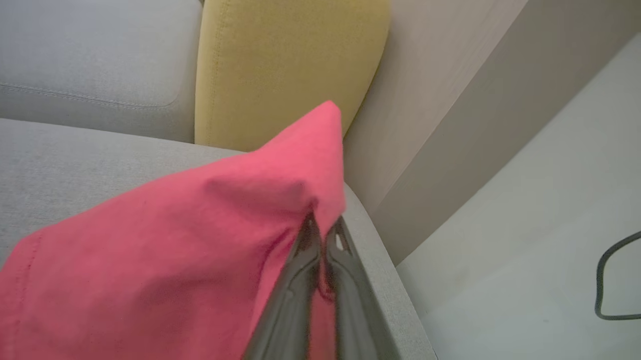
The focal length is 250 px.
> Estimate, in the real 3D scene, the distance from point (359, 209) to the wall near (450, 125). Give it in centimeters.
20.1 centimeters
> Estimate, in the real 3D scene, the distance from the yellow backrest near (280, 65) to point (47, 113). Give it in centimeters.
39.8 centimeters
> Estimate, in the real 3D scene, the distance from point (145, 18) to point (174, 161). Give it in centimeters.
69.0 centimeters
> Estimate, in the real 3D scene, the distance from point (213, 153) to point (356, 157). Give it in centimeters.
28.8 centimeters
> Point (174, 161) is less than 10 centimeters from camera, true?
no
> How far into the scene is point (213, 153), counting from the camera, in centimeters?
39.5 centimeters
